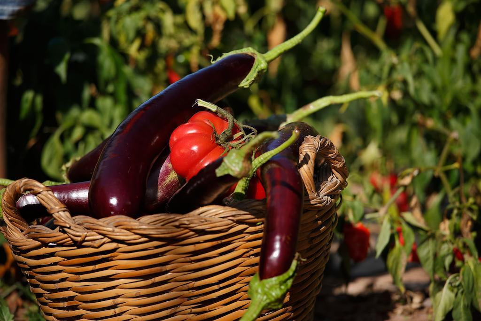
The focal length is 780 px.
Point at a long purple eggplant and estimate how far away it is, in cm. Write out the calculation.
Location: (164, 119)
Endpoints: (89, 198), (321, 7)
Apparent size = sqrt((321 - 89)^2 + (198 - 7)^2) = 301 px
True size: about 31.9 cm
Depth = focal length * true size / apparent size = 780 * 31.9 / 301 = 82.7 cm
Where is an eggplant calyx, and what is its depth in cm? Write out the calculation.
Location: (242, 157)
Endpoints: (217, 176), (276, 131)
Apparent size = sqrt((276 - 217)^2 + (176 - 131)^2) = 74 px
True size: about 6.8 cm
Depth = focal length * true size / apparent size = 780 * 6.8 / 74 = 71.7 cm
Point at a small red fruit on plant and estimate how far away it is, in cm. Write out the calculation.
Location: (356, 240)
Endpoints: (349, 222), (360, 261)
Apparent size = sqrt((360 - 349)^2 + (261 - 222)^2) = 41 px
True size: about 5.2 cm
Depth = focal length * true size / apparent size = 780 * 5.2 / 41 = 98.9 cm
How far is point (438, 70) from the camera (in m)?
1.228
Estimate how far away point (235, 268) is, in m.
0.757
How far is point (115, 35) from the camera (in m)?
1.218
